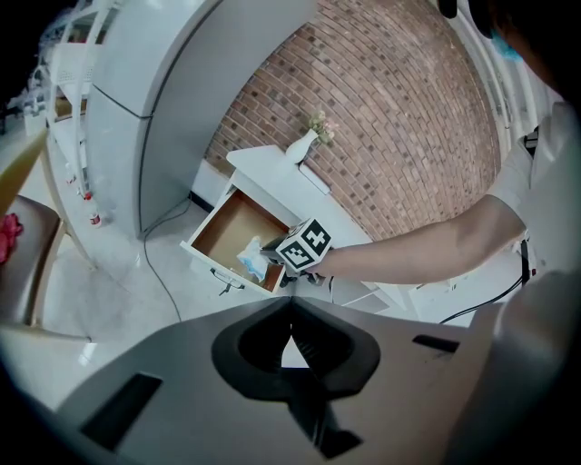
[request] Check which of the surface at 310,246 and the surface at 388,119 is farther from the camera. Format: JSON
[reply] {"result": "surface at 388,119"}
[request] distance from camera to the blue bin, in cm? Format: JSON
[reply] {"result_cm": null}
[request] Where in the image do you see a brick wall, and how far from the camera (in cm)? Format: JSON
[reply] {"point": [381, 118], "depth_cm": 65.6}
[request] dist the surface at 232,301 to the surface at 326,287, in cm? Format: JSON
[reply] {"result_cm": 69.5}
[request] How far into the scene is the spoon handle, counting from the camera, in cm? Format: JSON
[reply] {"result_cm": null}
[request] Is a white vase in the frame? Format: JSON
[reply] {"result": true}
